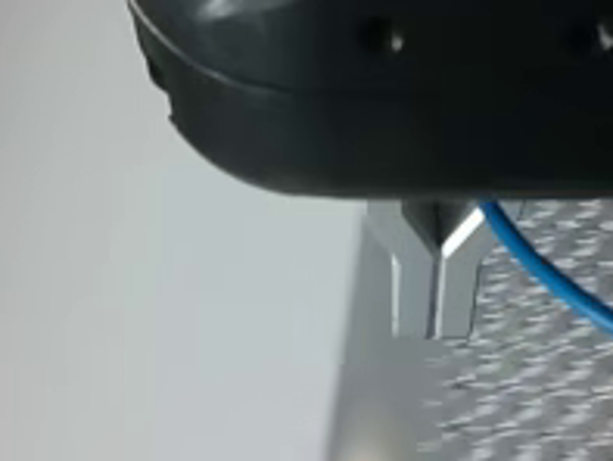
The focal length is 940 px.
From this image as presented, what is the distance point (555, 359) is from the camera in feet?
1.358

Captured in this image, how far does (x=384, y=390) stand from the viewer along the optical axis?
0.435 m

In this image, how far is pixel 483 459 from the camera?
0.406 metres

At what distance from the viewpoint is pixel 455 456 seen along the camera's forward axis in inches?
16.16

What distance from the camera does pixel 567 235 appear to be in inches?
17.24

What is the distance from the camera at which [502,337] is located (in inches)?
16.80

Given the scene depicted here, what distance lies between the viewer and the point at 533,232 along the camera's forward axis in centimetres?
44.5

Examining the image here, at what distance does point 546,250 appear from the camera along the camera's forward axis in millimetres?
439

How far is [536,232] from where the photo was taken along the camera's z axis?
1.457ft

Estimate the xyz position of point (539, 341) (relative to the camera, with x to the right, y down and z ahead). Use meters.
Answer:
(0.105, 0.050, 0.419)

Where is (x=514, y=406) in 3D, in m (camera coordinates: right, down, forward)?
(0.092, 0.078, 0.411)
